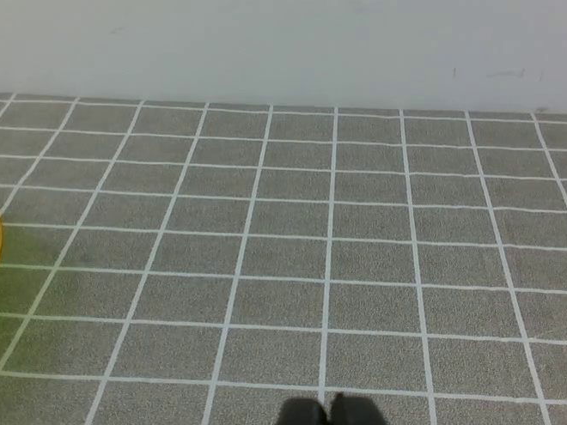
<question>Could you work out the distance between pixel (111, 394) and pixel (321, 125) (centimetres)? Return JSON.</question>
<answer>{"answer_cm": 28.4}</answer>
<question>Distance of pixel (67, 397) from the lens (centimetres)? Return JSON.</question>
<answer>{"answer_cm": 32.1}</answer>
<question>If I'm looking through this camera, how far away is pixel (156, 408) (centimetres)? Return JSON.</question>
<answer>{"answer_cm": 31.5}</answer>
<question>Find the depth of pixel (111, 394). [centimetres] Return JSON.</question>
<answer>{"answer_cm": 32.2}</answer>
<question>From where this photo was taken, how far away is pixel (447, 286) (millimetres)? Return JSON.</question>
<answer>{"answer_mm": 386}</answer>
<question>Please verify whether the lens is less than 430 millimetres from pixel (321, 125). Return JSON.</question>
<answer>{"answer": false}</answer>
